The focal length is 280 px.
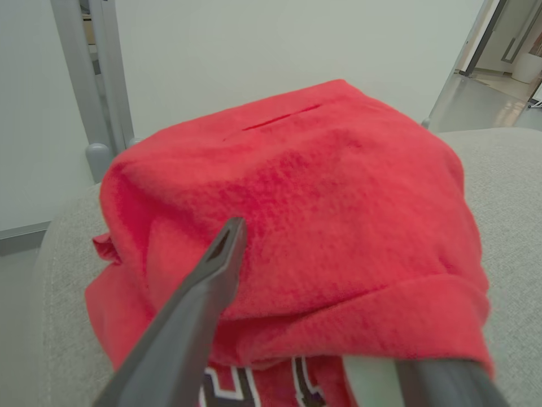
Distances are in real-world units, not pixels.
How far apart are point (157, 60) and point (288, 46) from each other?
0.806 ft

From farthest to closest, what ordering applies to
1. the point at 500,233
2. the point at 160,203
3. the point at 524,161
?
the point at 524,161
the point at 500,233
the point at 160,203

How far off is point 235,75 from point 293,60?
0.127m

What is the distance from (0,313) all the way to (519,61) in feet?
15.561

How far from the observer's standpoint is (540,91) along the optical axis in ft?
7.477

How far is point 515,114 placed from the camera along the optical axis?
206.8cm

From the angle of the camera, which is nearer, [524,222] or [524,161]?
[524,222]

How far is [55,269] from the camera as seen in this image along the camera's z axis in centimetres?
20.3

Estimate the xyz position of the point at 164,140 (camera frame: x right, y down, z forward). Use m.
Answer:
(-0.056, -0.033, 0.150)

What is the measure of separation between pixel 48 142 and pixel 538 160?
803 millimetres

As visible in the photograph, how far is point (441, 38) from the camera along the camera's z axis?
0.700m

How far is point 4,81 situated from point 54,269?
0.369m

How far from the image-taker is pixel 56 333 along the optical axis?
0.552ft

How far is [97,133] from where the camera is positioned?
49.7 centimetres

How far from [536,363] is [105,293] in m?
0.247

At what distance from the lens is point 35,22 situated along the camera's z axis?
374 millimetres

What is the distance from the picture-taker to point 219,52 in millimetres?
496

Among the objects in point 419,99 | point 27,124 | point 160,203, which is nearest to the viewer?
point 160,203

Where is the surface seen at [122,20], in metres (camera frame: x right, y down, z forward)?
(-0.220, -0.271, 0.413)

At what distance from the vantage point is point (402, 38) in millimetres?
646

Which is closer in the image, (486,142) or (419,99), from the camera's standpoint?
(486,142)

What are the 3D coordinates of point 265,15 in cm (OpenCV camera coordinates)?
(-1.0, -33.6, 48.8)

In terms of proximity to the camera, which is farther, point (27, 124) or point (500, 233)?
point (27, 124)
